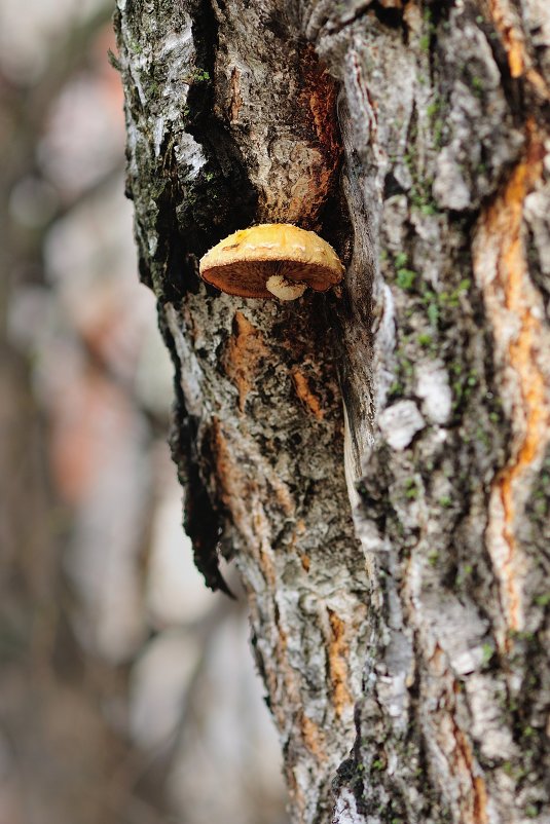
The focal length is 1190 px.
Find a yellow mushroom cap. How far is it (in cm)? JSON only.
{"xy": [270, 260], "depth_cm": 57.4}
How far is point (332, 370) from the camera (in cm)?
64.7
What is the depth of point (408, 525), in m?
0.526
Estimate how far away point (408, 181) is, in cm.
52.4
